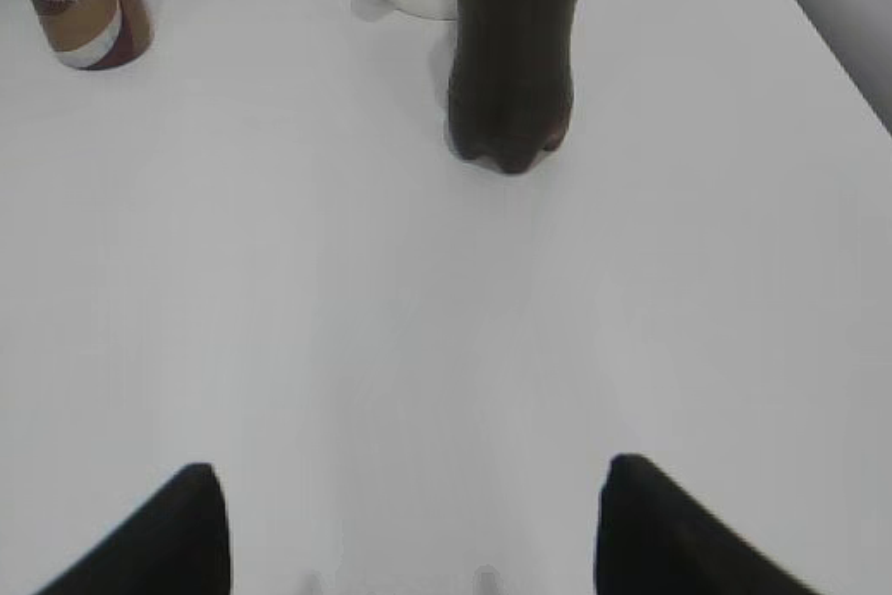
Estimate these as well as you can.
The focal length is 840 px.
I need to move sideways to line up with the dark soda bottle at x=511, y=73, and the move is 4.6 cm right.
The approach-axis offset between the TCP and the dark soda bottle at x=511, y=73 is 27.6 cm.
To point right at the dark soda bottle at x=511, y=73, the image-frame shift for the gripper is up.
